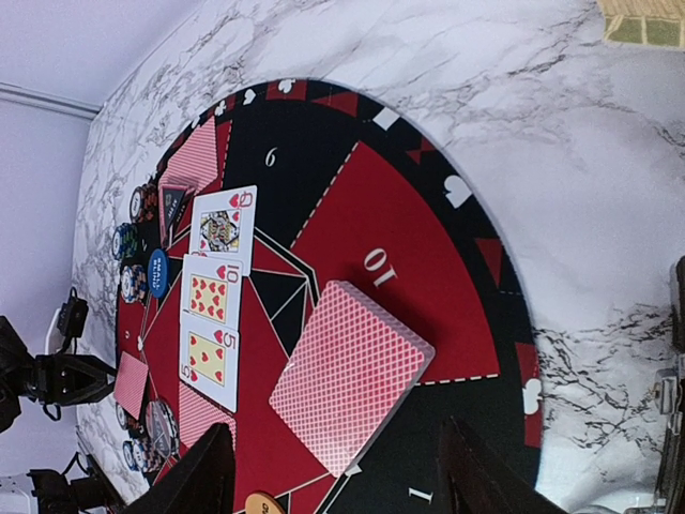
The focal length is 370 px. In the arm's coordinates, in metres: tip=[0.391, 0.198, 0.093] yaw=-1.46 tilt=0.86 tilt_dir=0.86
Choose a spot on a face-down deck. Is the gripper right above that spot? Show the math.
Face-down deck: at (351, 375)
Where the gripper would land: (446, 386)
Error right in the image ≈ -0.044 m
Error up in the image ≈ 0.004 m
Image right, in the arm's axes = (cos(yaw), sin(yaw)) = (cos(-1.46), sin(-1.46)) = (0.111, -0.994)
Image up, in the arm's axes = (-sin(yaw), cos(yaw)) = (0.994, 0.111)
Move = error right * image right + error up * image up = -0.044 * (0.111, -0.994) + 0.004 * (0.994, 0.111) = (-0.001, 0.044) m
Goal = tip + move = (0.391, 0.198) + (-0.001, 0.044) = (0.390, 0.242) m
Distance to move = sqrt((-0.001)^2 + 0.044^2) = 0.044 m
Lined up (within 0.02 m)? 0.044 >= 0.02, so no
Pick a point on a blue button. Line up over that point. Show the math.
Blue button: at (157, 272)
Where the gripper would land: (446, 386)
Error right in the image ≈ -0.280 m
Error up in the image ≈ 0.069 m
Image right, in the arm's axes = (cos(yaw), sin(yaw)) = (cos(-1.46), sin(-1.46)) = (0.111, -0.994)
Image up, in the arm's axes = (-sin(yaw), cos(yaw)) = (0.994, 0.111)
Move = error right * image right + error up * image up = -0.280 * (0.111, -0.994) + 0.069 * (0.994, 0.111) = (0.038, 0.286) m
Goal = tip + move = (0.391, 0.198) + (0.038, 0.286) = (0.429, 0.484) m
Distance to move = sqrt(0.038^2 + 0.286^2) = 0.289 m
Already lined up (within 0.02 m)? 0.289 >= 0.02, so no
